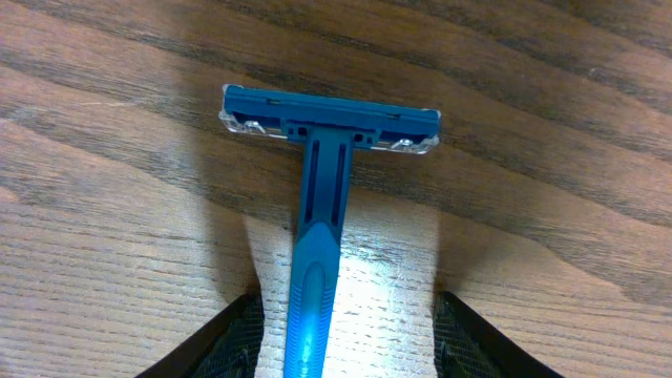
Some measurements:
[request] how far from the blue razor @ (339, 125) are the gripper tips right now
Answer in a sentence.
[reply] I estimate 2.2 inches.
